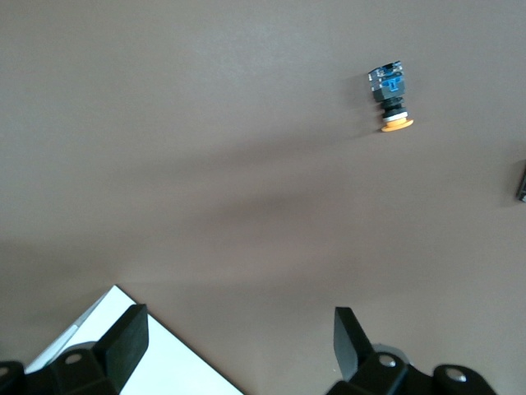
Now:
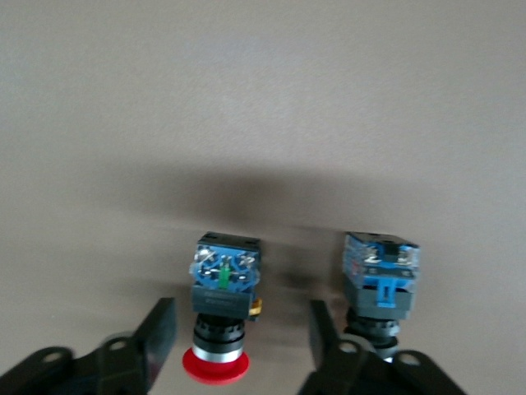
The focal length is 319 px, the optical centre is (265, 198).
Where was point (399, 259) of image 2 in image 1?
[393, 70]
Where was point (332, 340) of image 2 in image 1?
on the gripper
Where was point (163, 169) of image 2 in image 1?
[279, 78]
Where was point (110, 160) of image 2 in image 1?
[255, 84]
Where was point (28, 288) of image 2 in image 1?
[240, 158]
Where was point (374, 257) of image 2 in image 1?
[383, 73]
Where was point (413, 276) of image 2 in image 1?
[401, 73]
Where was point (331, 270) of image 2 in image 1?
[367, 93]
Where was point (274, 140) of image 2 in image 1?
[322, 44]
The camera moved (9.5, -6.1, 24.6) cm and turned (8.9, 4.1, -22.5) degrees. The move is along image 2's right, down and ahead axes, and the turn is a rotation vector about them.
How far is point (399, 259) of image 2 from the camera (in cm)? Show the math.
Same point in image 1: (393, 70)
Lens distortion: small
Corrected for the turn = (393, 70) rotated by (-8.9, -4.1, 22.5) degrees = (391, 176)
Shift in y = 176 − 259 = -83 px
Pixels from centre = 176 − 198 = -22 px
Depth = (focal length × move down − pixels from centre × move ahead) ÷ shift = (319 × (-6.1) − (-22) × 24.6) ÷ (-83) = (-1945.9 − (-541.2)) ÷ (-83) = -1404.7 ÷ (-83) = 16.9 cm
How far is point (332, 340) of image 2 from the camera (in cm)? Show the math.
Same point in image 1: it moves with the camera, so can't triangulate
Depth ≈ 11.8 cm
